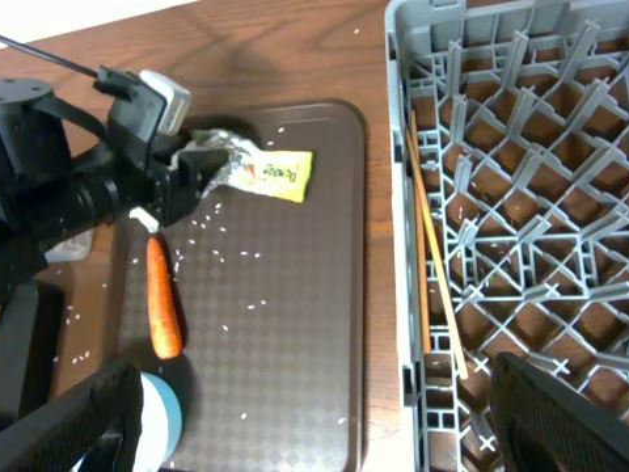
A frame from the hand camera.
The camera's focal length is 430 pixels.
How far would my fingertips travel in a straight line to get to the carrot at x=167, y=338?
Answer: 39.6 cm
